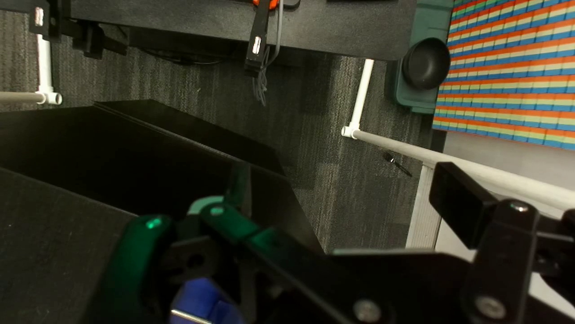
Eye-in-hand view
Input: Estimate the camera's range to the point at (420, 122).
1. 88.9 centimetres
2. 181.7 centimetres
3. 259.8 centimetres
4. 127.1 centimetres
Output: 2.
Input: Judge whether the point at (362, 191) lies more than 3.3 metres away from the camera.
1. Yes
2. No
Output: 2.
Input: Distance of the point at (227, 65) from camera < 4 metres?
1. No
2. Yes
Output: 2.
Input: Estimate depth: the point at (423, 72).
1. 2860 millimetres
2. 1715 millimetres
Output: 2.
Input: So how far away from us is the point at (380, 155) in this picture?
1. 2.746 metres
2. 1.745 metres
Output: 2.
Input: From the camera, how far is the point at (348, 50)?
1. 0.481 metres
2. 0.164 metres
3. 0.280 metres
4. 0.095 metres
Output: 1.
